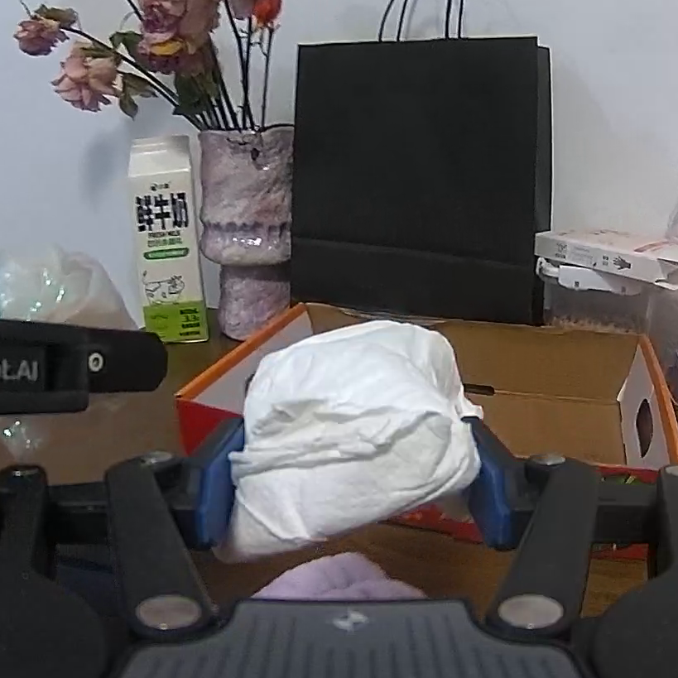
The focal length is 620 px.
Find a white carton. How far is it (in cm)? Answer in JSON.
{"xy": [169, 281], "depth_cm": 66.9}
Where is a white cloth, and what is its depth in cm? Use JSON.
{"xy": [358, 434], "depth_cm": 10.9}
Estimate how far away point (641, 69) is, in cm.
54.0
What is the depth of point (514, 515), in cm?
9.3
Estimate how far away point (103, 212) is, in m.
0.910
